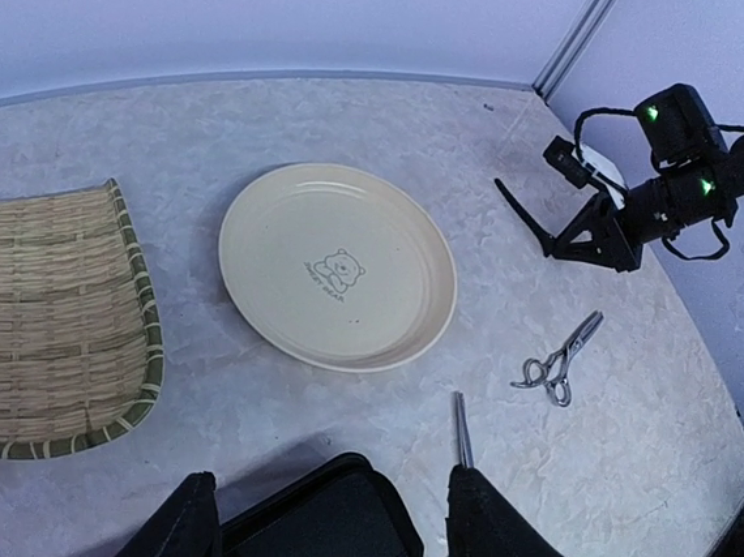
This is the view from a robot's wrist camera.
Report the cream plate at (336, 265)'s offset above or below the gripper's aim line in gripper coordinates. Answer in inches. 3 inches down
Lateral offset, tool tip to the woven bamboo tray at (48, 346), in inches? 8 inches to the left
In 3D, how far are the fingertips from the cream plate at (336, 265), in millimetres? 298 millimetres
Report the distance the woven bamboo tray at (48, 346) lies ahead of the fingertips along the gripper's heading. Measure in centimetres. 17 centimetres
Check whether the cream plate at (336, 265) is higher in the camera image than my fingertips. yes
